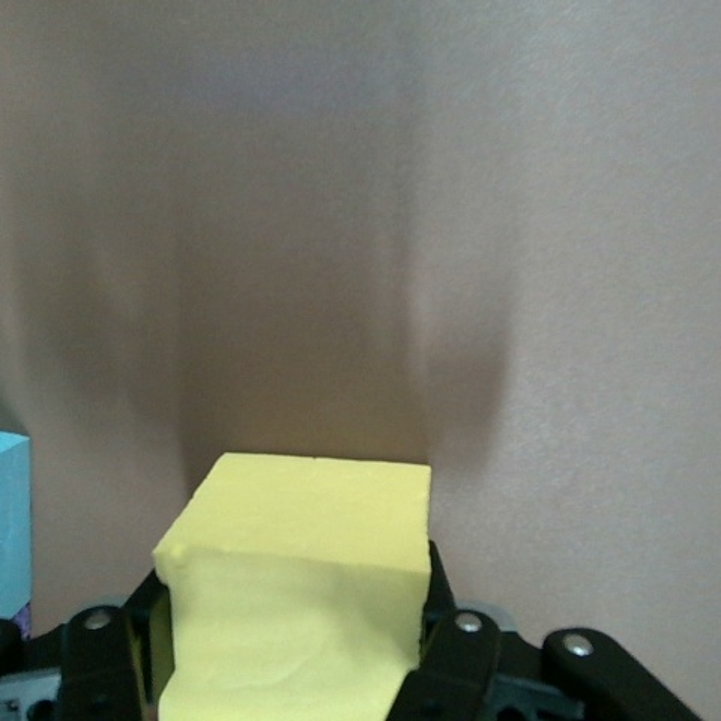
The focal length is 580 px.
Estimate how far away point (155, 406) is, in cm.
18.0
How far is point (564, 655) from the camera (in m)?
0.10
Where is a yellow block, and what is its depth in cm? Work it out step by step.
Position in the image: (295, 562)
Endpoints: (168, 587), (427, 587)
Apparent span = 427 − 168 = 259 px
True span ≈ 5.7 cm
Distance from the camera = focal length × true span / apparent span = 580 × 5.7 / 259 = 12.8 cm
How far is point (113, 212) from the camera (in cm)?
16.9
